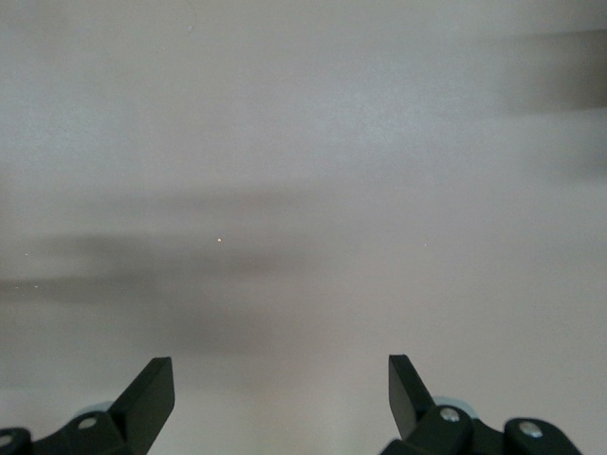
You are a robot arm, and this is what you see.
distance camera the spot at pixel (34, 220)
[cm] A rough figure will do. about 56 centimeters
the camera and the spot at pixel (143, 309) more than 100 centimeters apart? no
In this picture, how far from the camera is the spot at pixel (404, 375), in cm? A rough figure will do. about 13 centimeters
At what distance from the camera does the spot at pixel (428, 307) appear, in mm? about 567 millimeters
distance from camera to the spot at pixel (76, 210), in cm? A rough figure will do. about 55 centimeters
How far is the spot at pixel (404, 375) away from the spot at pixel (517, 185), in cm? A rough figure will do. about 49 centimeters
